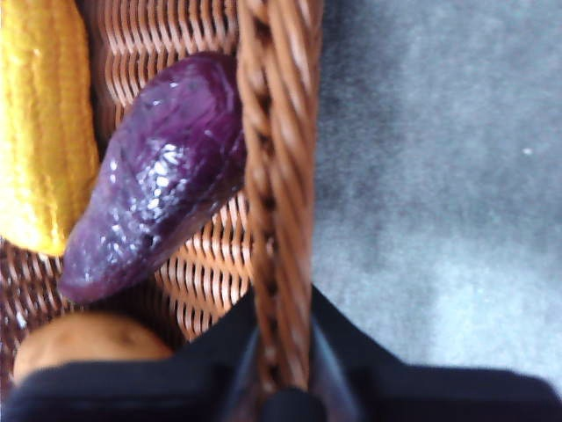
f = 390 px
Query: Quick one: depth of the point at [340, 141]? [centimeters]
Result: 13.6 centimeters.
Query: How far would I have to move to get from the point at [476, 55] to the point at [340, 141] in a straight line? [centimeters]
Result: 4.7 centimeters.
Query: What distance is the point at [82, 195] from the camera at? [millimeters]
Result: 162 millimeters.
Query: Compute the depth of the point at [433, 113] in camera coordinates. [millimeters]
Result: 119 millimeters.
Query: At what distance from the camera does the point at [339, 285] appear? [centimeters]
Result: 15.3 centimeters.
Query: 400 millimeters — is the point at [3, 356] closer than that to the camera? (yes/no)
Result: Yes.
